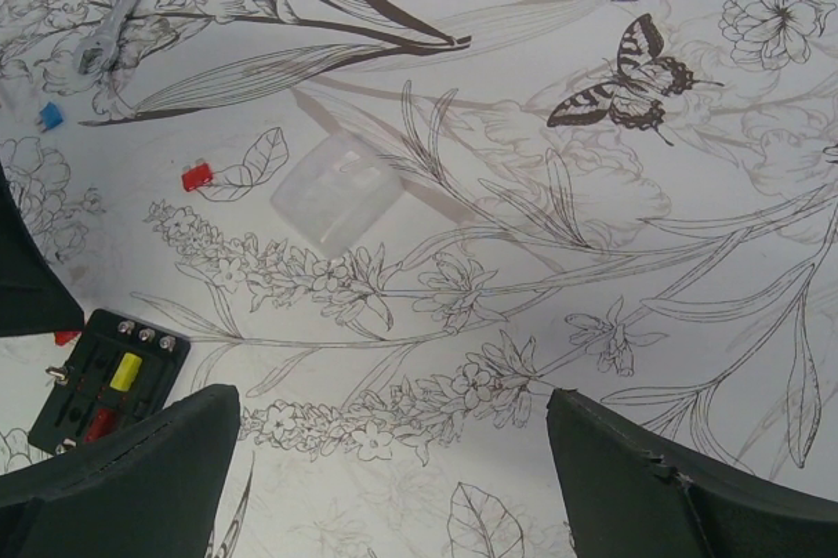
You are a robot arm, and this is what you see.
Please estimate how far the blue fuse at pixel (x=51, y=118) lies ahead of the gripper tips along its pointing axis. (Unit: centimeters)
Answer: 28.3 centimeters
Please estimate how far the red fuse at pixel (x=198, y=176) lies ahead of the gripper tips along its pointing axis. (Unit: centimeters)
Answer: 21.4 centimeters
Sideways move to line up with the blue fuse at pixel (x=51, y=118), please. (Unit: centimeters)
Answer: 24.5 centimeters to the left
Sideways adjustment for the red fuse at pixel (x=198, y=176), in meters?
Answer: 0.123 meters to the left
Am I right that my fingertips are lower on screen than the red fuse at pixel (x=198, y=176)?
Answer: yes
